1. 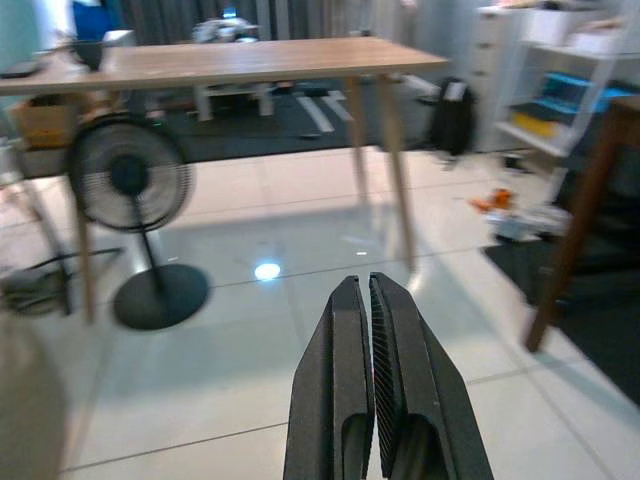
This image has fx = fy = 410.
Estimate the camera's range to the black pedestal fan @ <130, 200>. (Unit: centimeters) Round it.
103 cm.

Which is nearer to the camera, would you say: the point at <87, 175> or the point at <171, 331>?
The point at <87, 175>.

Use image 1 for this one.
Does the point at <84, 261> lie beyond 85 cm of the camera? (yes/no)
Yes.

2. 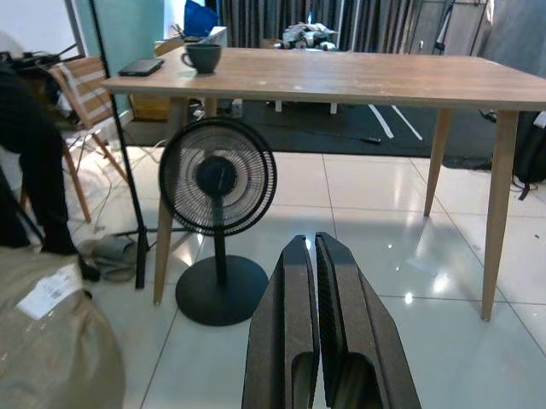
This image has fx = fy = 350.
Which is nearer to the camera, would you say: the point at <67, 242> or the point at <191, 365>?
The point at <191, 365>.

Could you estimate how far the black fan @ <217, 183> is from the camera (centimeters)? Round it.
88 cm.

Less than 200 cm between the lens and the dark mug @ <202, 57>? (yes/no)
Yes.

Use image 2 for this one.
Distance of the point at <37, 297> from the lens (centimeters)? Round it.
64 cm.

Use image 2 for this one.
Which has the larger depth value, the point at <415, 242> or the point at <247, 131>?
The point at <415, 242>.

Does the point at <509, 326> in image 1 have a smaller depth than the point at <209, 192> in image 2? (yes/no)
No.

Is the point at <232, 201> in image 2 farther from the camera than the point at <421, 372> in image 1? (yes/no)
Yes.

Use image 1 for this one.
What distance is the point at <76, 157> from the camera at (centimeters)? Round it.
99 cm.

